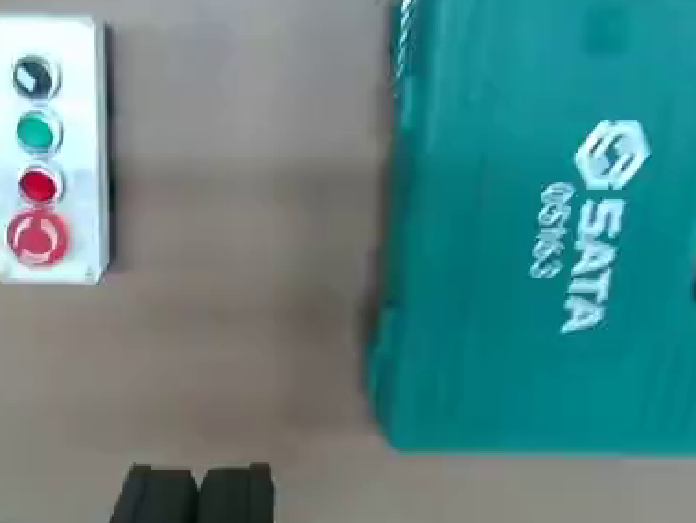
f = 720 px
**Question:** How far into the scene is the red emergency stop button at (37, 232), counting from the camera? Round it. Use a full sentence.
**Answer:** The depth of the red emergency stop button at (37, 232) is 18 inches.

